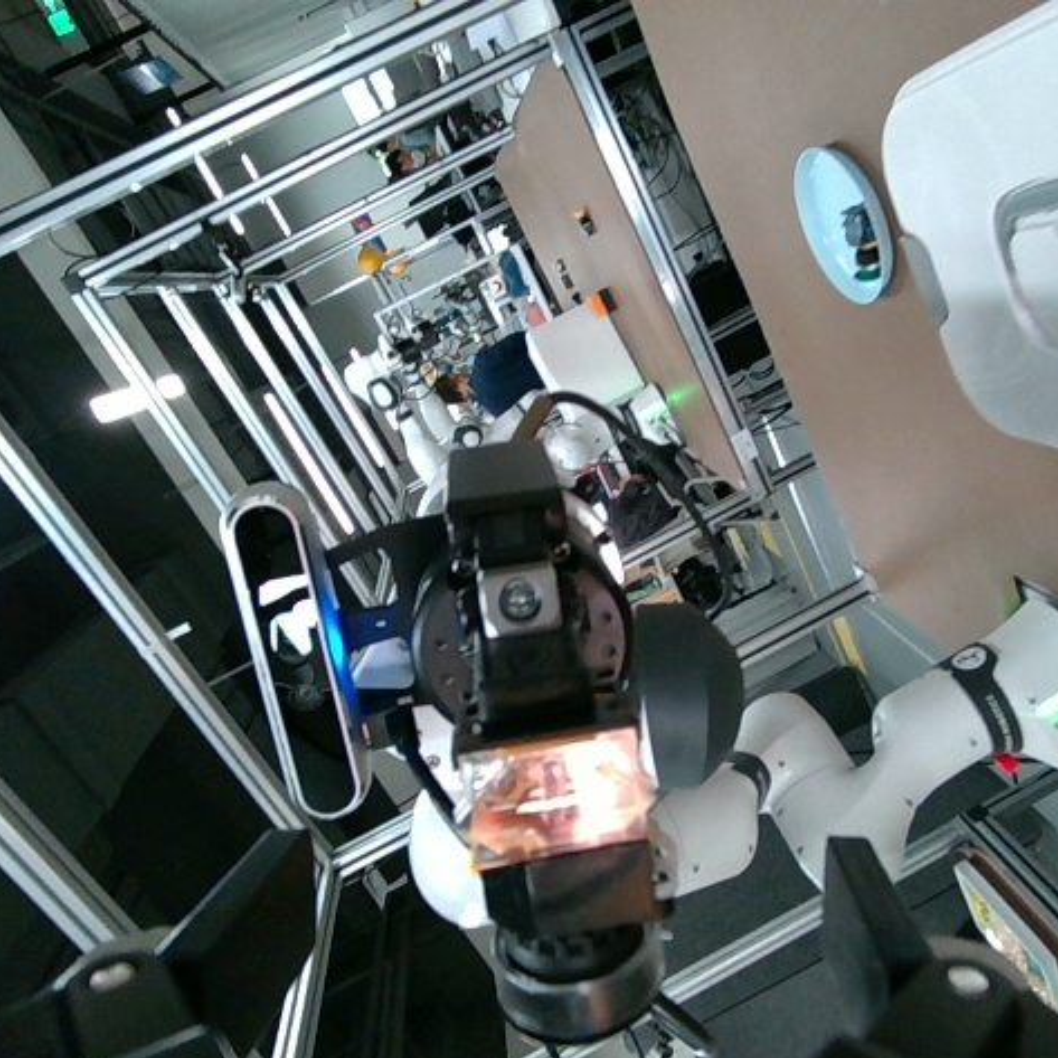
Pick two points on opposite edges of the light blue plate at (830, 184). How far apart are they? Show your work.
Physical size ≈ 18.0 cm
Edge pixels: (808, 150), (880, 294)
Apparent size = √((880 − 808)² + (294 − 150)²) = 161 px
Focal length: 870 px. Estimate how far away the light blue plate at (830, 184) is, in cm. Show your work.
Depth = focal length × physical size ÷ apparent size = 870 × 18.0 ÷ 161 = 97.3 cm
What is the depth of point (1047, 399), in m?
0.527
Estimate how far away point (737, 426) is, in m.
2.317
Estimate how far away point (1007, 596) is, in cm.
109.7
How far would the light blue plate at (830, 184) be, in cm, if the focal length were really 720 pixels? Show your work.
Depth = focal length × physical size ÷ apparent size = 720 × 18.0 ÷ 161 = 80.5 cm
